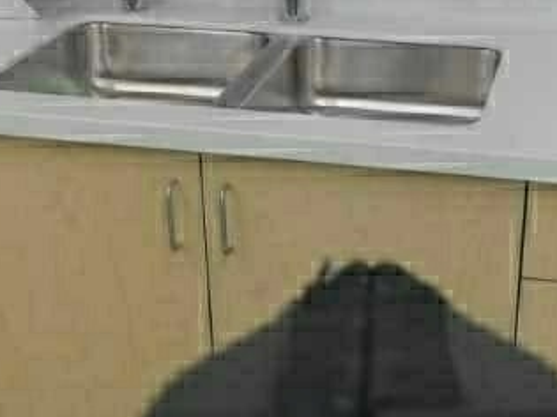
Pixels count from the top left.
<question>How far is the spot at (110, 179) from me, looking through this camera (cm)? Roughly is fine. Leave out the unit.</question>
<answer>155</answer>
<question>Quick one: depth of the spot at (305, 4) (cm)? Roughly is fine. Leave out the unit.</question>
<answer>188</answer>
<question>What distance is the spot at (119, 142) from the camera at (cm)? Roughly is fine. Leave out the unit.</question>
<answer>149</answer>
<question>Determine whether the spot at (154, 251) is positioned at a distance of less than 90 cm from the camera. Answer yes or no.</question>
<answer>No</answer>
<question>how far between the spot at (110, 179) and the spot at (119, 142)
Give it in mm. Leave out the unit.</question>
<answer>75</answer>
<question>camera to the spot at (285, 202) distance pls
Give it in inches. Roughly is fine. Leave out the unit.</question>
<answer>58</answer>
